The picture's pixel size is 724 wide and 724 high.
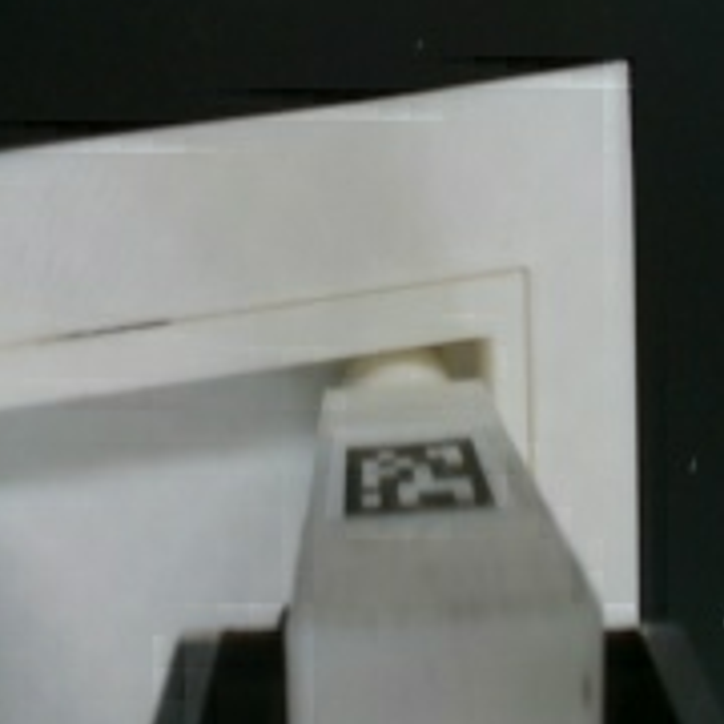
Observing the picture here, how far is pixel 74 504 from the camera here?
6.09 inches

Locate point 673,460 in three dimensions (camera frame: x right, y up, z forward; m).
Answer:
(0.077, -0.014, 0.156)

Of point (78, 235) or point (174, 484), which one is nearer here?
point (78, 235)

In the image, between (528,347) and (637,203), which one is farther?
(637,203)

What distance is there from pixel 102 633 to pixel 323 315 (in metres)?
0.078

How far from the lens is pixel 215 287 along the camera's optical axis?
0.122 meters

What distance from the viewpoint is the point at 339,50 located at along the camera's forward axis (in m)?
0.146

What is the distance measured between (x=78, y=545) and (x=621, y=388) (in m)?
0.125

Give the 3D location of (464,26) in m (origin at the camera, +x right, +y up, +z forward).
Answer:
(0.024, 0.044, 0.146)

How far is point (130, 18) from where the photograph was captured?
0.145 metres

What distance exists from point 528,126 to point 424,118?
2.0 cm

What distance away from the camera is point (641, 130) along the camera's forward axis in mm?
148

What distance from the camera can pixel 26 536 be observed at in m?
0.155

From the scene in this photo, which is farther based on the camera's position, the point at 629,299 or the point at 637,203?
the point at 637,203

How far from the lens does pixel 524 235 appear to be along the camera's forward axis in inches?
4.79

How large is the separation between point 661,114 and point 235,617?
12.3 cm

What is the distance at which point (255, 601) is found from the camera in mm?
157
